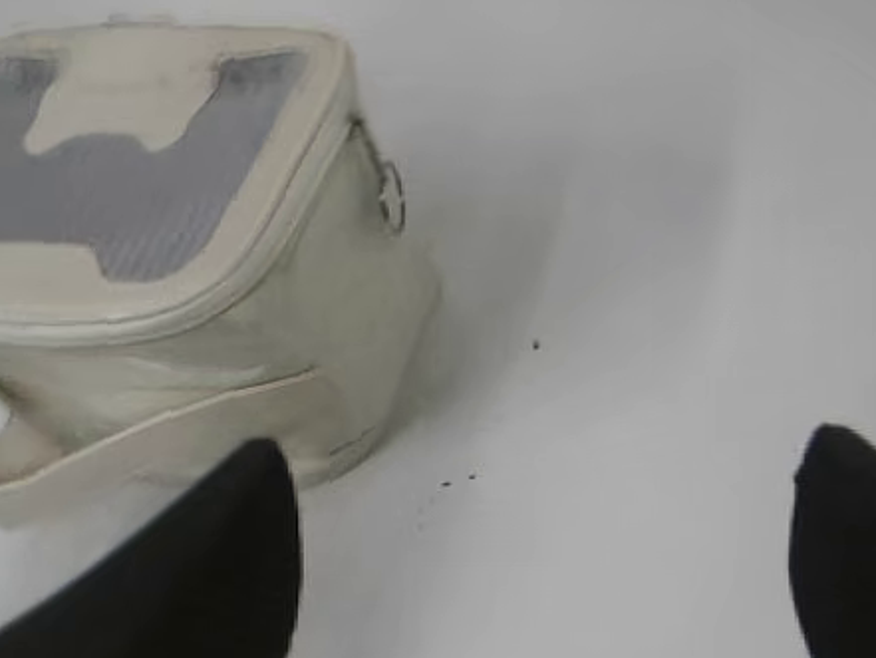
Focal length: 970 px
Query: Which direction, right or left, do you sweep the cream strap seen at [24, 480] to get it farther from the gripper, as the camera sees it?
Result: Left.
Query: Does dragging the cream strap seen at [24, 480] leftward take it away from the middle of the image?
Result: Yes.
